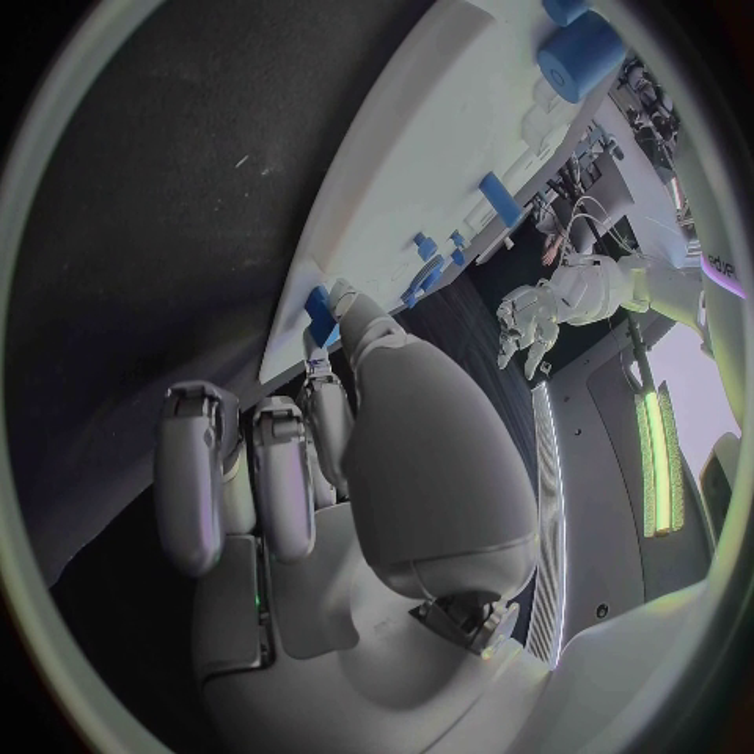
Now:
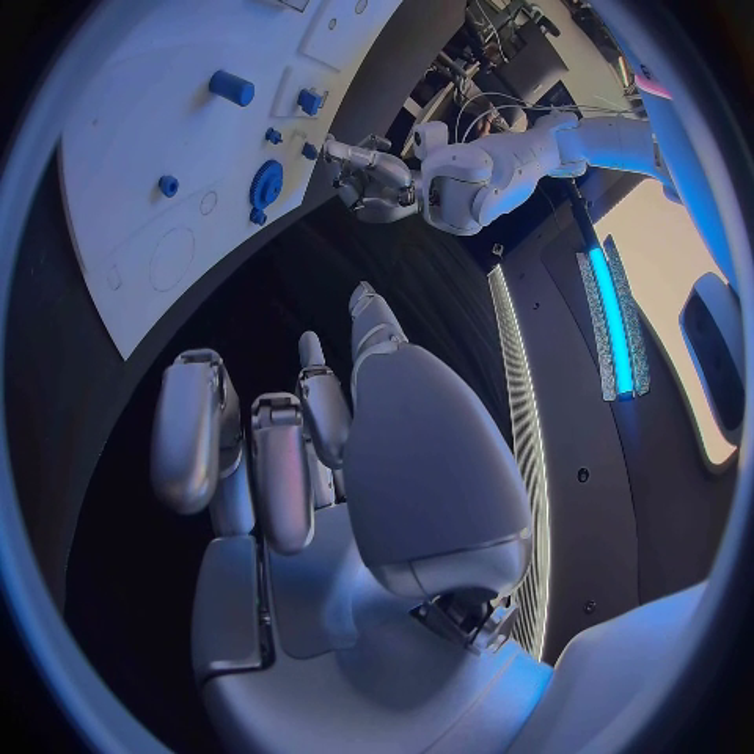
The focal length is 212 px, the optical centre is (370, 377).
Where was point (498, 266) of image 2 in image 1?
[544, 383]
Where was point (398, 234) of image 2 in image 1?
[463, 334]
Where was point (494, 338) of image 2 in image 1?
[532, 457]
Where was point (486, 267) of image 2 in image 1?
[532, 383]
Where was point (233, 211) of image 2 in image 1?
[399, 287]
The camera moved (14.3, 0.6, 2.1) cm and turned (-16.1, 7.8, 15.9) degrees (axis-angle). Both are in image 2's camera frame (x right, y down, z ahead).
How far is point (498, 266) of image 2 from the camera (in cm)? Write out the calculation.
In image 1: (544, 383)
Lens distortion: too large to triangulate
Depth ≈ 248.1 cm
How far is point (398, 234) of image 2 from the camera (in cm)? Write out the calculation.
In image 1: (463, 334)
Lens distortion: too large to triangulate
Depth ≈ 135.8 cm
